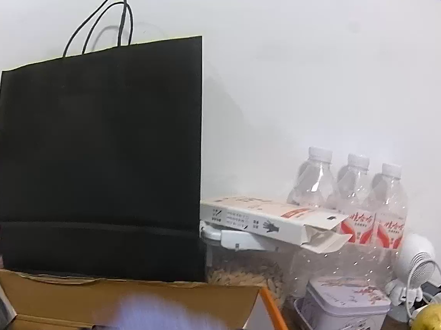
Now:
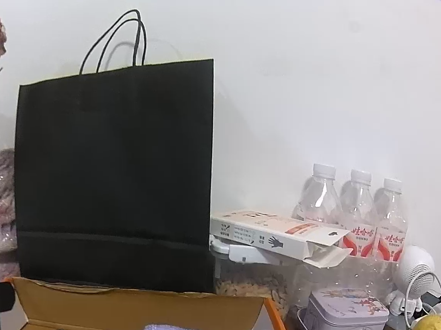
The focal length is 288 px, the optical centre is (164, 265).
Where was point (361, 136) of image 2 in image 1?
[357, 119]
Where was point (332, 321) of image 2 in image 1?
[331, 311]
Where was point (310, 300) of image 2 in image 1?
[307, 289]
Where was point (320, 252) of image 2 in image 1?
[318, 237]
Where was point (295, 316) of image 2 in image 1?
[291, 307]
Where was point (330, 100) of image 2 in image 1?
[325, 83]
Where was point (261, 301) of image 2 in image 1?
[256, 291]
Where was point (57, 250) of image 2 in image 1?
[40, 239]
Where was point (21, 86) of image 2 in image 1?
[3, 72]
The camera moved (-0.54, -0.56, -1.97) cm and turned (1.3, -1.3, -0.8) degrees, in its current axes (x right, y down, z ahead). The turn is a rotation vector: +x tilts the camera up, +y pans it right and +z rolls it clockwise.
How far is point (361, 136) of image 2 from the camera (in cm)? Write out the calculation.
Same point in image 1: (357, 119)
Lens distortion: too large to triangulate
Depth by eye ≈ 31.8 cm
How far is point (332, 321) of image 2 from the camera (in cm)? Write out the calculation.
Same point in image 1: (331, 311)
Lens distortion: too large to triangulate
Depth by eye ≈ 28.6 cm
